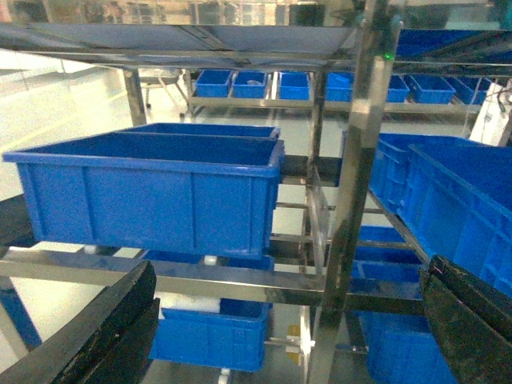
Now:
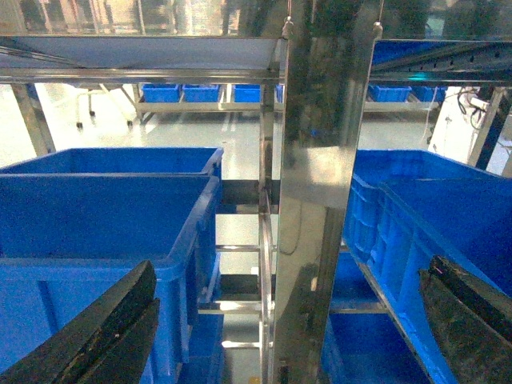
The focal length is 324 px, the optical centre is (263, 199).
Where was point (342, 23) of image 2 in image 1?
[387, 18]
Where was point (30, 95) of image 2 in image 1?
[134, 78]
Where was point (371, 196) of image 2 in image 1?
[403, 158]
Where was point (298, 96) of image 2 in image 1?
[366, 50]
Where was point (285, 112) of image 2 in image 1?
[358, 58]
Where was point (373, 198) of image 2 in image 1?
[404, 159]
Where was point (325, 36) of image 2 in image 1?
[379, 24]
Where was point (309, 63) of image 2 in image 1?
[372, 35]
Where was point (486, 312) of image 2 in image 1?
on the gripper
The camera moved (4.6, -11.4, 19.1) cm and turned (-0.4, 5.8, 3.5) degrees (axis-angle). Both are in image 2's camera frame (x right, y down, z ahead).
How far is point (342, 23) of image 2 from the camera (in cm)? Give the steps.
In image 1: (387, 18)
Lens distortion: small
With the camera's turn undone = (387, 18) rotated by (0.4, -5.8, -3.5) degrees = (340, 15)
Parallax in y = 15 - 23 = -8 px, too small to triangulate
Depth by eye ≈ 12.9 cm
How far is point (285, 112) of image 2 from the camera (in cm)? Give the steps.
In image 1: (358, 58)
Lens distortion: small
With the camera's turn undone = (358, 58) rotated by (0.4, -5.8, -3.5) degrees = (315, 54)
Parallax in y = 54 - 112 = -58 px
Pixels from centre = 54 - 199 = -145 px
Depth = (focal length · move down - pixels from centre · move ahead) / parallax = (324 · (-11.4) - (-145) · 19.1) / (-58) = (-3693.6 - (-2769.5)) / (-58) = -924.1 / (-58) = 15.9 cm
